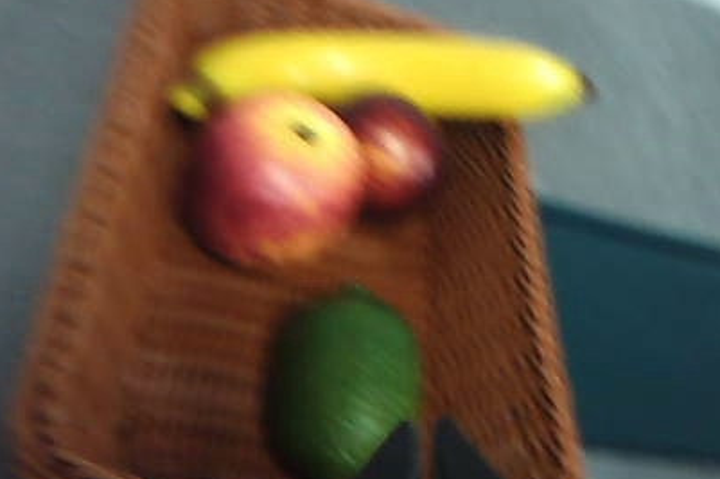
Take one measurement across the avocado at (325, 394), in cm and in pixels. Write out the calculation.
True span ≈ 6.7 cm
Edges: (273, 445), (403, 319)
Span in pixels = √((403 − 273)² + (445 − 319)²) = 181 px
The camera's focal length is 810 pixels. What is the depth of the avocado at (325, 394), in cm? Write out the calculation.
Depth = focal length × true span ÷ span in pixels = 810 × 6.7 ÷ 181 = 30.0 cm
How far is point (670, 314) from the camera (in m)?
0.492
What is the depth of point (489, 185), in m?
0.408
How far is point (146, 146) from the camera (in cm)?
32.0
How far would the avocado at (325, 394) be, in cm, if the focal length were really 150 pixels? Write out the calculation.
Depth = focal length × true span ÷ span in pixels = 150 × 6.7 ÷ 181 = 5.6 cm
